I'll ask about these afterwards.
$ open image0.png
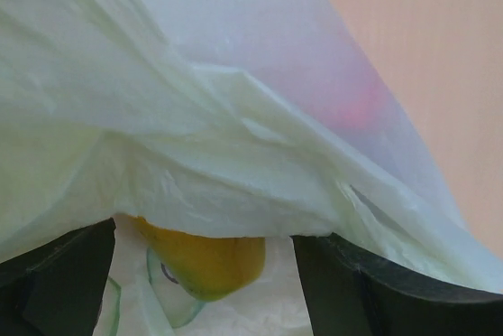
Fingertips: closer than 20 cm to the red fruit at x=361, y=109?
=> yes
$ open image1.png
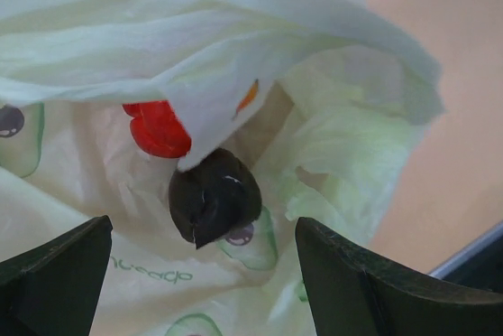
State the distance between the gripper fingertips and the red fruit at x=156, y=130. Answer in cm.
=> 6.0
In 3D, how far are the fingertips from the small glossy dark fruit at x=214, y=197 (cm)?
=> 3.6
